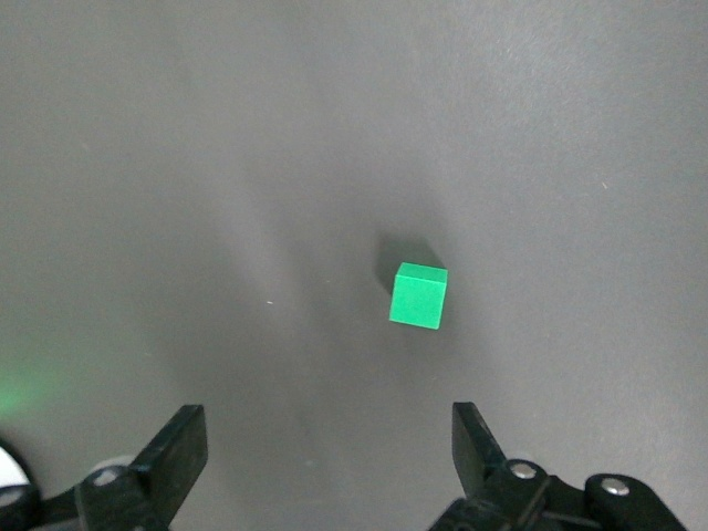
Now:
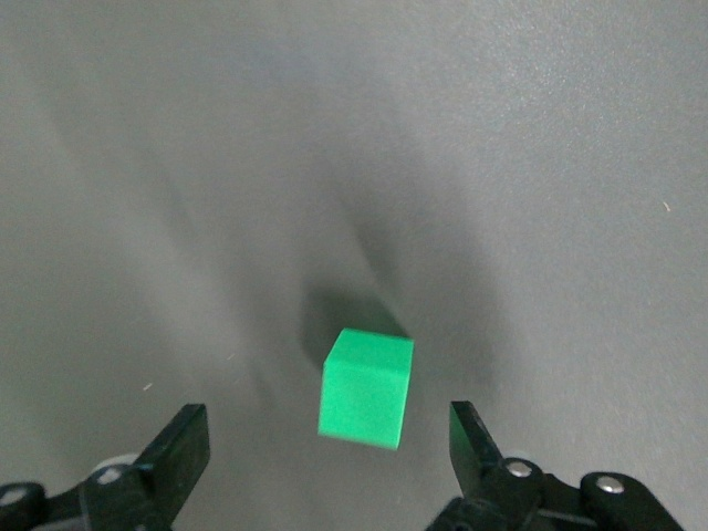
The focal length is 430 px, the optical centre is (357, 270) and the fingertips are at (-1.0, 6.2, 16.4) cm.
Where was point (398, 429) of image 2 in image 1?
[439, 316]
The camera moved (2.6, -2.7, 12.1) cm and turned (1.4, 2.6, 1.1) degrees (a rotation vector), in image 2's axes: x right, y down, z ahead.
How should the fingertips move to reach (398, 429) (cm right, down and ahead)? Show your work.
In image 1: (439, 316)
Lens distortion: small
Corrected for the turn = (439, 316) rotated by (-1.4, -2.6, -1.1) degrees = (420, 325)
Shift in y = 325 - 429 = -104 px
Pixels from centre = 325 - 270 = 55 px
Depth = (focal length × move down - pixels from centre × move ahead) / shift = (430 × (-2.7) - 55 × 12.1) / (-104) = (-1161 - 665.5) / (-104) = -1826.5 / (-104) = 17.6 cm
Right of the camera = (x - centre x) × depth / focal length = (398 - 357) × 17.6 / 430 = 1.7 cm
Down from the camera = (y - centre y) × depth / focal length = (429 - 270) × 17.6 / 430 = 6.5 cm
From the fingertips = (right, down, depth) - fingertips = (1.7, 6.5, 17.6) - (-1.0, 6.2, 16.4) = (2.7, 0.3, 1.2) cm
If I closed now, would that point be between the fingertips? maybe
